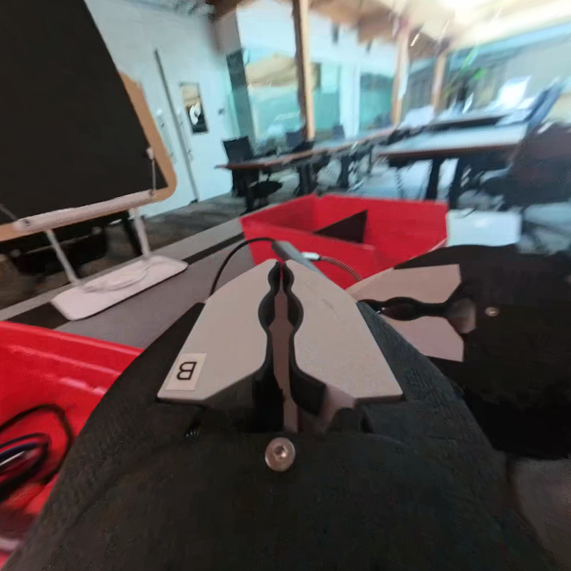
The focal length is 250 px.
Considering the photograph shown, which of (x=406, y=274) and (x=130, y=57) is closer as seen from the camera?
(x=406, y=274)

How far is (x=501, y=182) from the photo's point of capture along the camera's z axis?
69.34 inches

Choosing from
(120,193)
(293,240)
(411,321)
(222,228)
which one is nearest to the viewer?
(411,321)

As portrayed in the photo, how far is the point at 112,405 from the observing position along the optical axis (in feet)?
0.211

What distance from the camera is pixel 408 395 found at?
6.7 cm

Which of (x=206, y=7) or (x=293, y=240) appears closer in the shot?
(x=293, y=240)

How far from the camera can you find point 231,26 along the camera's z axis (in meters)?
4.362

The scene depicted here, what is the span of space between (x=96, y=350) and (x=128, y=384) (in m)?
0.166

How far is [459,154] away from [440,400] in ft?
6.103

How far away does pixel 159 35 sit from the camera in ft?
12.920

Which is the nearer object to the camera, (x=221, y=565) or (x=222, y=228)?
(x=221, y=565)

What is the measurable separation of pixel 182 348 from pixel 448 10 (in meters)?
7.616

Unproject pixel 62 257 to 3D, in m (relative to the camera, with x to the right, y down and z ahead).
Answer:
(-0.408, -0.052, 0.456)

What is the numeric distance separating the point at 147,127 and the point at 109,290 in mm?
332

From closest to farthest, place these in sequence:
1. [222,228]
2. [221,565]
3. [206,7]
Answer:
[221,565] → [222,228] → [206,7]

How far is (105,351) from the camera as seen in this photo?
0.628ft

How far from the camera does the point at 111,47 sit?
354.4 centimetres

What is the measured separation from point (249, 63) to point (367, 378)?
6.274 metres

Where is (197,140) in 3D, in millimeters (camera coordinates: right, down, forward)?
(-1711, -2832, 4834)

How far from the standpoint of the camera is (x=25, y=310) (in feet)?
1.565

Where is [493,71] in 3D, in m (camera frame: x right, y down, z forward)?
(3.820, -3.939, 4.568)

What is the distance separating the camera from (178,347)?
0.083m

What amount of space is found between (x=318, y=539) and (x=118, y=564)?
0.030 metres
